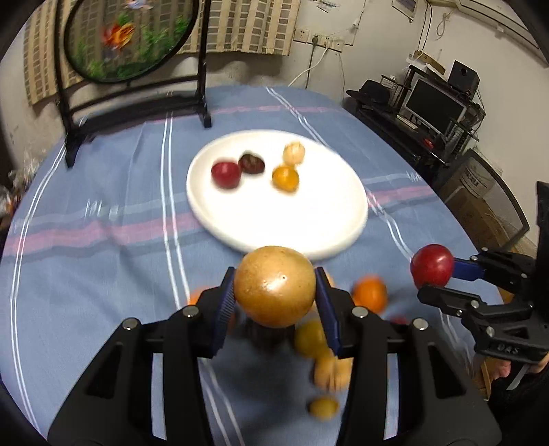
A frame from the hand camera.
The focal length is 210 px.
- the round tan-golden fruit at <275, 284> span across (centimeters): 4
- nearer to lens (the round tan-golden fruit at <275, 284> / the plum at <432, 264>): round tan-golden fruit
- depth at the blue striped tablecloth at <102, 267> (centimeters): 18
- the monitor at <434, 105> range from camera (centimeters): 96
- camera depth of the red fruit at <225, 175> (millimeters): 270
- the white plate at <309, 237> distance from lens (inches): 11
